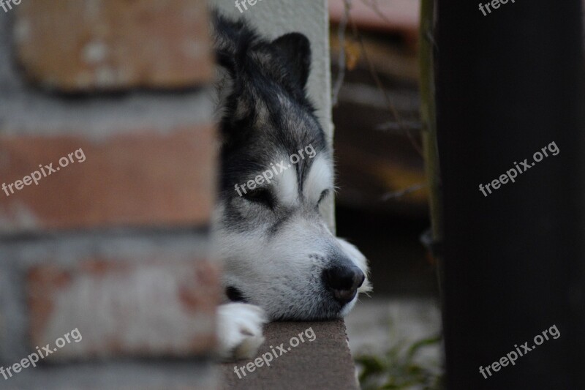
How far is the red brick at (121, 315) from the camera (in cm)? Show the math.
Endpoints: (27, 307), (218, 301)
Physical size ≈ 12.9 cm
Size in the image = √((218 − 27)² + (307 − 301)²) = 191 px
Focal length ≈ 3700 px
Distance = focal length × physical size / size in the image = 3700 × 12.9 / 191 = 249.9 cm
